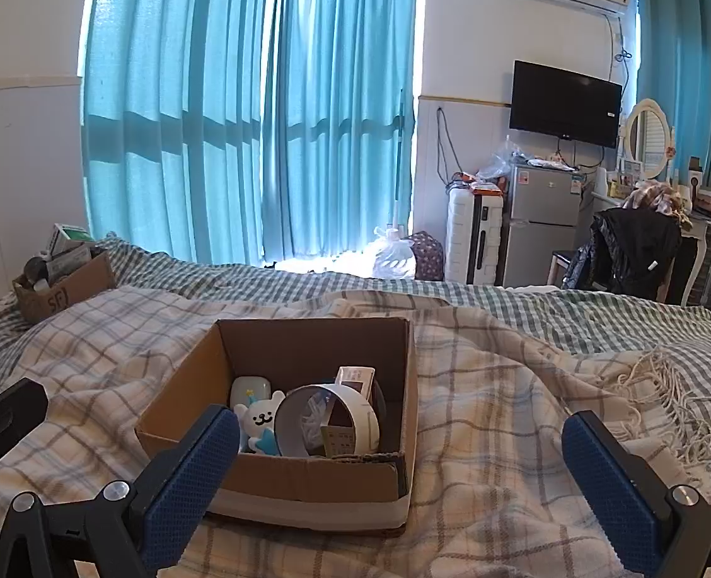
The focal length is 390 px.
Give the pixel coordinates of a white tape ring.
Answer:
(362, 415)

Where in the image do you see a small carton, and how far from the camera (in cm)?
(355,378), 31.1 cm

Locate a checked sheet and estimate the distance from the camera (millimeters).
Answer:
(623, 315), 557 millimeters

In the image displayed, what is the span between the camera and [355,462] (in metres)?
0.231

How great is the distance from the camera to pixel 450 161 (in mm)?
2218

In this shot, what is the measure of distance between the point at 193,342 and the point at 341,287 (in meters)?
0.287

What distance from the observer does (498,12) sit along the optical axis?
70.47 inches

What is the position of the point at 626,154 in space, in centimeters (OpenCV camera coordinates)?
(164.1, -85.6, 186.3)

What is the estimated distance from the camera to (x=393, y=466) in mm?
229

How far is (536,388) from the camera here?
1.230ft

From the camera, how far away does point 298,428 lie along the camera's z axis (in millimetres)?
286

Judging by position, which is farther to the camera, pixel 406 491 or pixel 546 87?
pixel 546 87

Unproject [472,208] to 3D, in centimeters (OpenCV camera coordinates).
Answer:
(59.2, -41.4, 190.1)

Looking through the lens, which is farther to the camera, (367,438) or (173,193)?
(173,193)

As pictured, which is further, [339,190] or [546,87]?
[339,190]

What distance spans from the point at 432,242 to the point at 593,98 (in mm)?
1379

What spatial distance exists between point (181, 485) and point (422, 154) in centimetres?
238.3

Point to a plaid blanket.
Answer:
(498, 535)

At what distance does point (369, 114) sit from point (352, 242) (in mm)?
854

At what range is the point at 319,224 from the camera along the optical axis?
2.579 meters

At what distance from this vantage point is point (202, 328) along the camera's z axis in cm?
53.1
